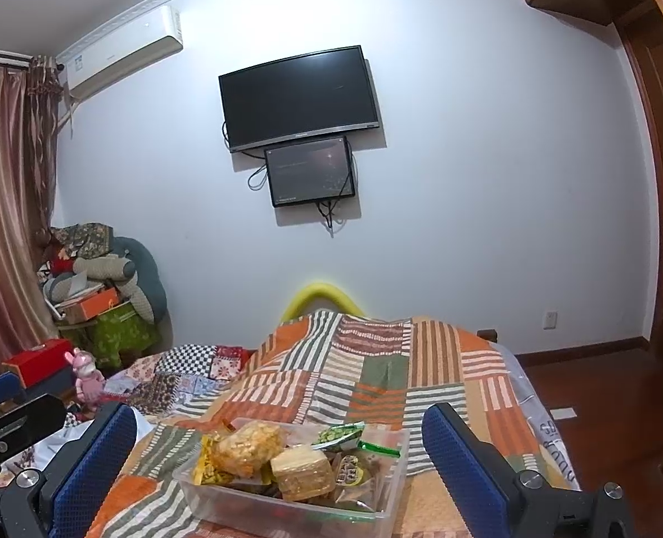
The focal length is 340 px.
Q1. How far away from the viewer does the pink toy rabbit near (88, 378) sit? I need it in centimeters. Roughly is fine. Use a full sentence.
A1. The estimated depth of the pink toy rabbit near (88, 378) from the camera is 92 centimeters.

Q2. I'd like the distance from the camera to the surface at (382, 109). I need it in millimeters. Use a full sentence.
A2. The surface at (382, 109) is at a depth of 1501 millimeters.

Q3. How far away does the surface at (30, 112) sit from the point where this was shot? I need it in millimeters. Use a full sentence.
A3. The surface at (30, 112) sits 1376 millimeters from the camera.

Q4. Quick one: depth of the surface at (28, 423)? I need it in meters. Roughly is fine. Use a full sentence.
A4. The surface at (28, 423) is at a depth of 0.09 meters.

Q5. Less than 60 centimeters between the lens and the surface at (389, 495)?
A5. Yes.

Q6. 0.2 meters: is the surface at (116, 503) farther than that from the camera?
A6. Yes.

